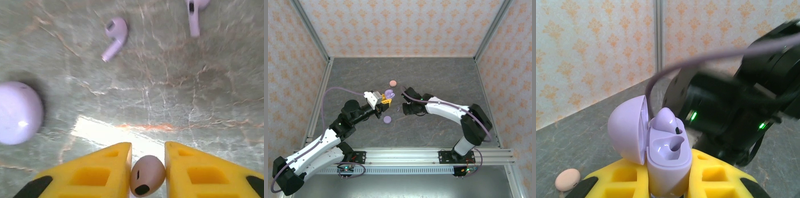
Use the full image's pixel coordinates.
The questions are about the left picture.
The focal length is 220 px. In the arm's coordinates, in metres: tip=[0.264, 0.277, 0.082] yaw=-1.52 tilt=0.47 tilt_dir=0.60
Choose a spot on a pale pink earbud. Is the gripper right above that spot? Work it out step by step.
Pale pink earbud: pixel (147, 175)
Going straight down, the gripper lands at: (149, 151)
Offset right in the image ≈ 0.002 m
Offset up in the image ≈ -0.005 m
Image right, in the arm's axes = (cos(yaw), sin(yaw)) = (cos(-1.52), sin(-1.52)) = (0.051, -0.999)
Image up, in the arm's axes = (-sin(yaw), cos(yaw)) = (0.999, 0.051)
Move = offset right * image right + offset up * image up = 0.002 * (0.051, -0.999) + (-0.005) * (0.999, 0.051) = (-0.005, -0.002) m
New position = tip + move = (0.264, 0.277) + (-0.005, -0.002) = (0.259, 0.275) m
Length of the move = sqrt((-0.005)^2 + (-0.002)^2) = 0.005 m
Lined up (within 0.02 m)? 0.005 < 0.02, so yes
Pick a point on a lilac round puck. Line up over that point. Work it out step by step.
Lilac round puck: pixel (11, 112)
Going straight down, the gripper lands at: (149, 151)
Offset right in the image ≈ -0.118 m
Offset up in the image ≈ -0.002 m
Image right, in the arm's axes = (cos(yaw), sin(yaw)) = (cos(-1.52), sin(-1.52)) = (0.051, -0.999)
Image up, in the arm's axes = (-sin(yaw), cos(yaw)) = (0.999, 0.051)
Move = offset right * image right + offset up * image up = -0.118 * (0.051, -0.999) + (-0.002) * (0.999, 0.051) = (-0.008, 0.118) m
New position = tip + move = (0.264, 0.277) + (-0.008, 0.118) = (0.256, 0.395) m
Length of the move = sqrt((-0.008)^2 + 0.118^2) = 0.118 m
Lined up already (within 0.02 m)? 0.118 >= 0.02, so no
